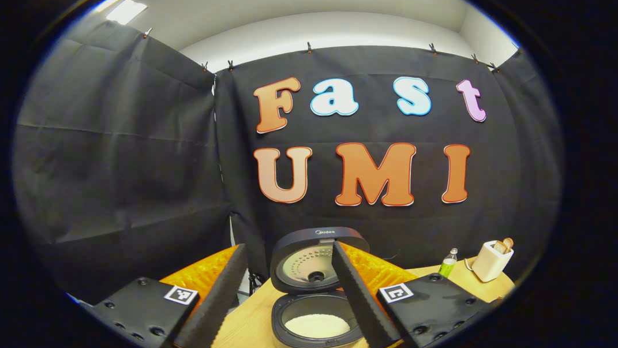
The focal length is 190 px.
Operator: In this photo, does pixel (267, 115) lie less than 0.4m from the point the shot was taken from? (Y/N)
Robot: N
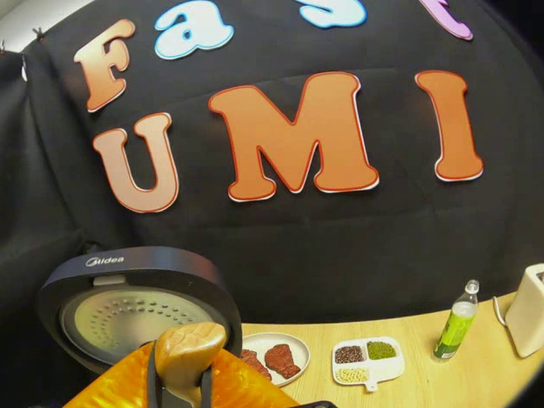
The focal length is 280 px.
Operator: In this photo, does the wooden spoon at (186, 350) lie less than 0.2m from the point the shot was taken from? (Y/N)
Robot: Y
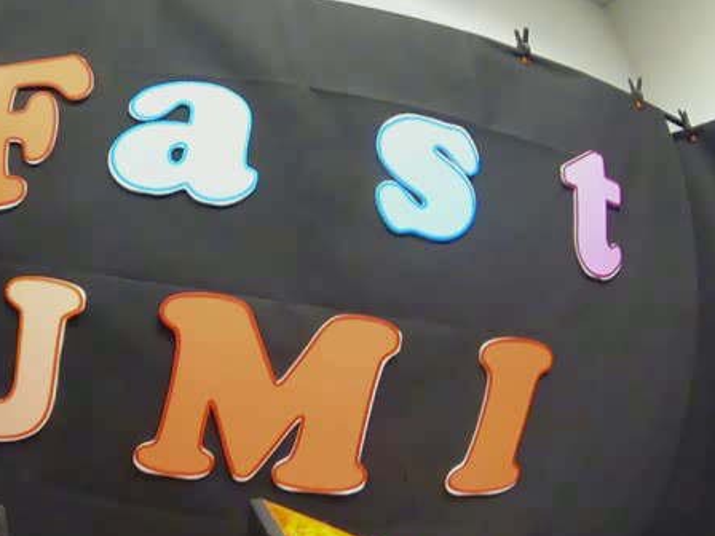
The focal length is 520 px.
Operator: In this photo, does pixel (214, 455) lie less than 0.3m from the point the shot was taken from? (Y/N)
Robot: N
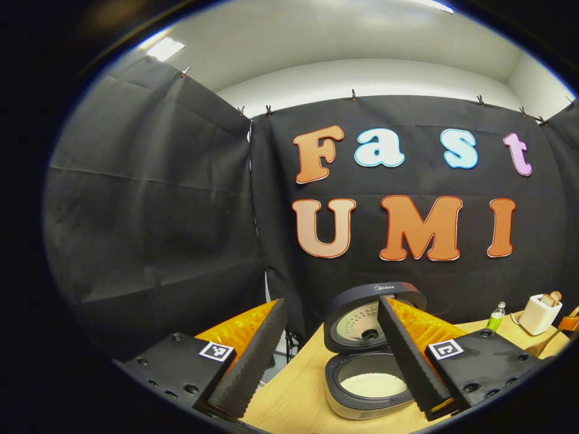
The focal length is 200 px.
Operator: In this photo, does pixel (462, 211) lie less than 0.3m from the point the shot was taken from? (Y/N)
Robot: N
